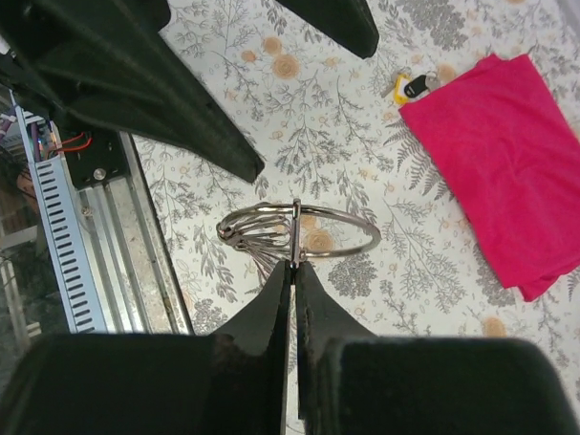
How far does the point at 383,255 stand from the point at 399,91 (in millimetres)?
242

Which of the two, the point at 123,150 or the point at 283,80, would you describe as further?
the point at 283,80

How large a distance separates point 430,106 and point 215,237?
0.35m

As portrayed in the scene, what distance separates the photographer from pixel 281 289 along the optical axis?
0.11m

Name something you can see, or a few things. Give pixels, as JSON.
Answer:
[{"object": "keyring", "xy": [344, 218]}]

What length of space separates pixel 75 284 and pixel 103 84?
408 millimetres

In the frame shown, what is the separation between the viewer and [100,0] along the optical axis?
9.7cm

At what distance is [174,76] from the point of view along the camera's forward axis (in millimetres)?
108

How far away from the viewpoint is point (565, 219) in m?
0.50

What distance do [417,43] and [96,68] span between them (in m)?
0.56

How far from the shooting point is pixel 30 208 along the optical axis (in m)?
0.47

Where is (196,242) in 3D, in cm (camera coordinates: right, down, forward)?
(-11.9, 3.2, 47.7)

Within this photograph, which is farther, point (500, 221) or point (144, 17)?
point (500, 221)

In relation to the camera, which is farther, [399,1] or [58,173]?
[399,1]

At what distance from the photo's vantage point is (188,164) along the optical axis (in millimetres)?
499

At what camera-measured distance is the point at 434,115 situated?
1.708ft

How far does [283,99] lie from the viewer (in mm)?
529

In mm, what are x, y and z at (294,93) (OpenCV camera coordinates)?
(7, -177, 533)
